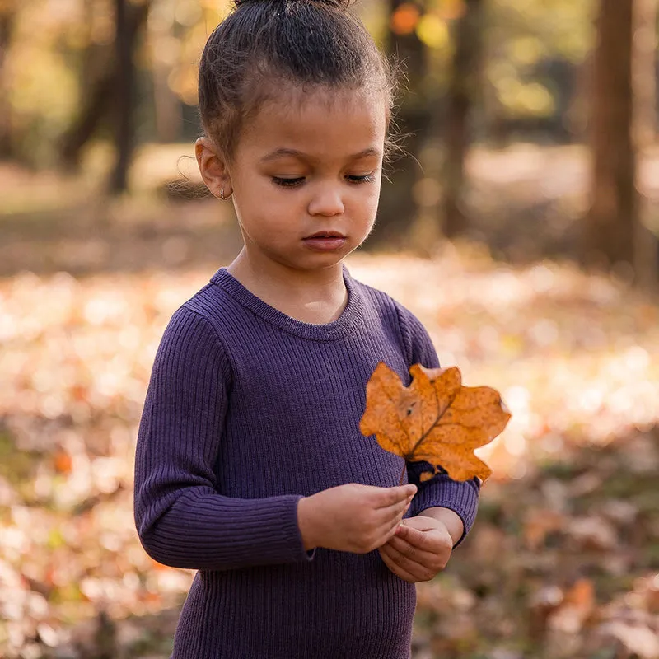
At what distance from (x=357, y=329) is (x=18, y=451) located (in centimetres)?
290

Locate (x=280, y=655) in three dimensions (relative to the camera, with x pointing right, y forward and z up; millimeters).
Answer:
(-93, 1785, -617)

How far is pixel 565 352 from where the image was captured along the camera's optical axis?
631cm

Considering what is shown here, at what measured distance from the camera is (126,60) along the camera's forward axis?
18.8m

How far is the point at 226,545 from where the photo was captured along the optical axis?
1.65 metres

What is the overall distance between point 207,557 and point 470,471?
492 mm

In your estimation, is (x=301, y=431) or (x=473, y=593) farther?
(x=473, y=593)

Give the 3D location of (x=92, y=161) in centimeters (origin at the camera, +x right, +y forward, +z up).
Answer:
(-731, 2911, 520)

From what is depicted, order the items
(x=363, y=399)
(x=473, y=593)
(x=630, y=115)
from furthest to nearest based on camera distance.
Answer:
(x=630, y=115) > (x=473, y=593) > (x=363, y=399)

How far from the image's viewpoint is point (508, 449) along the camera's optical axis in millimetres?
4676

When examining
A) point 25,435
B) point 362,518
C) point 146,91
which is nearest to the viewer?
point 362,518

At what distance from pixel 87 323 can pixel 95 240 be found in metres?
6.95

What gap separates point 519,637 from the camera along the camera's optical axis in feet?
10.6

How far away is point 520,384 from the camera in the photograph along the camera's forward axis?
5520mm

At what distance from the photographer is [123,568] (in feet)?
11.7

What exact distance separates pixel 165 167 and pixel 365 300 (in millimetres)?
26614

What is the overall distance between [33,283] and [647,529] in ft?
20.8

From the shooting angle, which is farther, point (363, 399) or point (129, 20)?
point (129, 20)

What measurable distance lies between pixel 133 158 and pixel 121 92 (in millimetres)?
2127

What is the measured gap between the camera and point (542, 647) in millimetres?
3152

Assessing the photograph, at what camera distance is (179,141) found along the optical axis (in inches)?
1775

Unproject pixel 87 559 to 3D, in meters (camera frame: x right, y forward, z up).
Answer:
(-0.91, 3.54, -0.86)

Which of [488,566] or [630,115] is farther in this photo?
[630,115]
